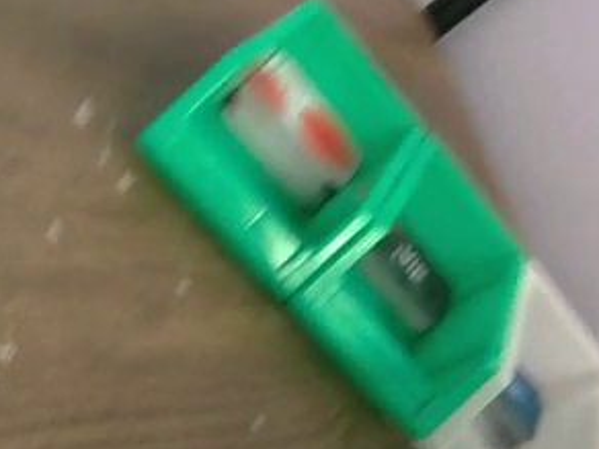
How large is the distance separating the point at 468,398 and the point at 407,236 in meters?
0.16

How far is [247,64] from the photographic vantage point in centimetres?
46.5

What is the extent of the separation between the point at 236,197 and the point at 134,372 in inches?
4.51

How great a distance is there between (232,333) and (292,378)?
0.152 ft

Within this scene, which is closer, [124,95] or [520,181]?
[124,95]

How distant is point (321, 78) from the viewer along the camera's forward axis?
577 mm

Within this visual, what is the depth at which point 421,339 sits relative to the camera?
0.57 m

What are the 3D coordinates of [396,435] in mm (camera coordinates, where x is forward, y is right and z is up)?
(507, 63, -137)

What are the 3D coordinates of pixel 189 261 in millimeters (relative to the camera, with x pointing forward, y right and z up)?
(460, -61, -22)

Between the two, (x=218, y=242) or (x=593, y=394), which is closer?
(x=218, y=242)

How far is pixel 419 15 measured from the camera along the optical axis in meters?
0.91

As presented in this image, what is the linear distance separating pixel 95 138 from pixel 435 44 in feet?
1.77

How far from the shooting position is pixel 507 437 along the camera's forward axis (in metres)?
0.59

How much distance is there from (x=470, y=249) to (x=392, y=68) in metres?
0.26

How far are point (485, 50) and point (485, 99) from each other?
5.8cm

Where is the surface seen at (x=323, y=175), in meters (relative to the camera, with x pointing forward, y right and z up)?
(0.548, 0.017, 0.032)

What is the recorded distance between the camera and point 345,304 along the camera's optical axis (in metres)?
0.46

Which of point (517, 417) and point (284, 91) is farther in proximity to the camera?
point (517, 417)

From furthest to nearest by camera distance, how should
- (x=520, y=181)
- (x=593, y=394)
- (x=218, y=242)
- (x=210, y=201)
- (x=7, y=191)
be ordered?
1. (x=520, y=181)
2. (x=593, y=394)
3. (x=218, y=242)
4. (x=210, y=201)
5. (x=7, y=191)

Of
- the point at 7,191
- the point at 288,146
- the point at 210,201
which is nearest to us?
the point at 7,191

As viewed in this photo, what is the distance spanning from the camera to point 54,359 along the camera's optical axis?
1.205ft

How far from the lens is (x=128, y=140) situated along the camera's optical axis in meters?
0.48

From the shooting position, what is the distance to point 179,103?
44.4cm
